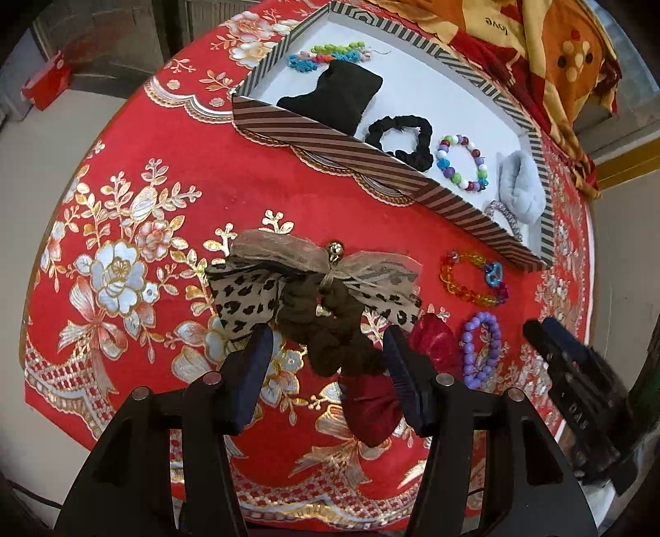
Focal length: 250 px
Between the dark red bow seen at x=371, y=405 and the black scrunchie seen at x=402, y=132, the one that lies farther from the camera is the black scrunchie.
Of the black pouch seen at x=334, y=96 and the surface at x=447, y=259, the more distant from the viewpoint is the surface at x=447, y=259.
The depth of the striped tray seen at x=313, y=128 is 0.143 m.
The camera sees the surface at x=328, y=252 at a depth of 0.157 m.
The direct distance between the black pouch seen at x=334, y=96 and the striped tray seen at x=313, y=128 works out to 0.025 m.
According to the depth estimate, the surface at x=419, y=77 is 0.220 m from the camera.
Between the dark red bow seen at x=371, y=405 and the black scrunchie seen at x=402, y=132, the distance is 0.220 m.
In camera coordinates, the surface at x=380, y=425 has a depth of 0.149 m.
